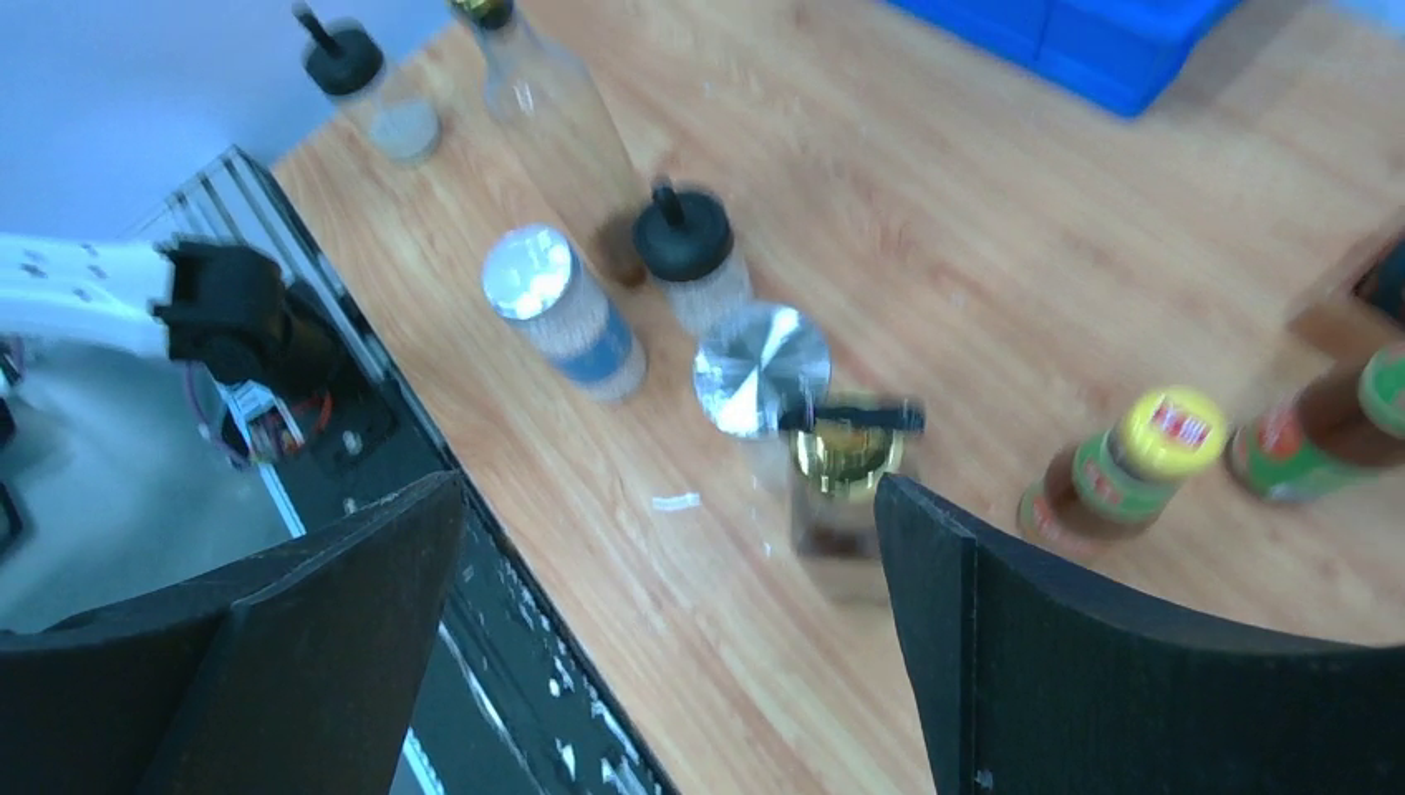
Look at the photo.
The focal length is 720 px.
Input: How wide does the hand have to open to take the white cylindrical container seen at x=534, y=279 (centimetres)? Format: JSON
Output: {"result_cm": 5.5}
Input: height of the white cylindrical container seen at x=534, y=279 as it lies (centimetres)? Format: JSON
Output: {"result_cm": 15.0}
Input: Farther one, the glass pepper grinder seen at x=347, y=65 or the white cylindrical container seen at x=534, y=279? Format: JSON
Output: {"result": "glass pepper grinder"}
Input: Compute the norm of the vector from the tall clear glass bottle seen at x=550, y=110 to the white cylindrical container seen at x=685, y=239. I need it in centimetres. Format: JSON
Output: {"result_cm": 10.6}
